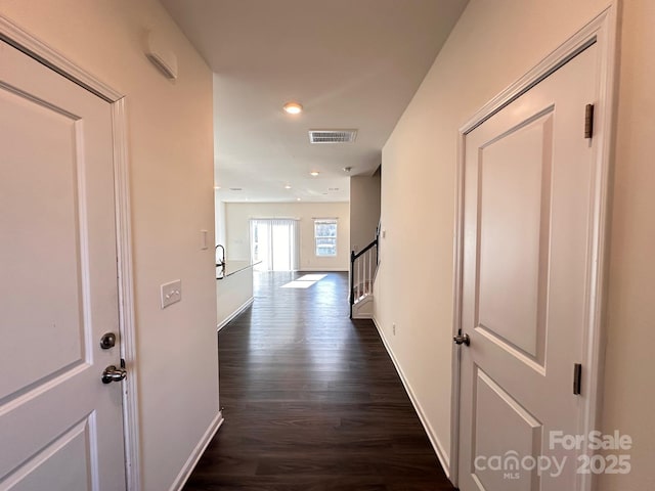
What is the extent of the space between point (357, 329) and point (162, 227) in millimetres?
3427

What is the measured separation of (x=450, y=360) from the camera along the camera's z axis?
5.50ft

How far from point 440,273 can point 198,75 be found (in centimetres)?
199

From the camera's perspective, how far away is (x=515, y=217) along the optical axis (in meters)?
1.10

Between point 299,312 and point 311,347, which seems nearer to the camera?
point 311,347

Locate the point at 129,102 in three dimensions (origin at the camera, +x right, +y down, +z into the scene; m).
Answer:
(-0.85, -0.61, 1.22)

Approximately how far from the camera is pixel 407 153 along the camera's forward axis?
2.64 metres

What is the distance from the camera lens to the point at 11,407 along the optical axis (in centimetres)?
80

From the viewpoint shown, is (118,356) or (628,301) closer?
(628,301)

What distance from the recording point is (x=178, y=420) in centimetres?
161

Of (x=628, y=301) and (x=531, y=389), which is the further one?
(x=531, y=389)

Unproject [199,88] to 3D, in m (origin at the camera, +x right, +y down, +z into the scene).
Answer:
(-0.82, -1.00, 1.81)

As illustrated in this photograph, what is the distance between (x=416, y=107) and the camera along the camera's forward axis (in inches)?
92.5

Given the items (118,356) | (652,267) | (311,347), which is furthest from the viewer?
(311,347)

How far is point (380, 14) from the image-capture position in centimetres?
149

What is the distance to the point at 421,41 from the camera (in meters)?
1.70

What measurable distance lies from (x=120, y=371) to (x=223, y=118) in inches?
95.2

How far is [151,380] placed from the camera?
4.50 ft

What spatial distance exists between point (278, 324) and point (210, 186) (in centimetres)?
308

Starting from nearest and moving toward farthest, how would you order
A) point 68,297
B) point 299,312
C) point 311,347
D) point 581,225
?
1. point 581,225
2. point 68,297
3. point 311,347
4. point 299,312

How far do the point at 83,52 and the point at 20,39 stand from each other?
0.24 meters

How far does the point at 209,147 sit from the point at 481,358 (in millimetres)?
2054

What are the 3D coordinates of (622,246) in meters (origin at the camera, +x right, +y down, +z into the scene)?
(0.73, 0.00, 0.71)
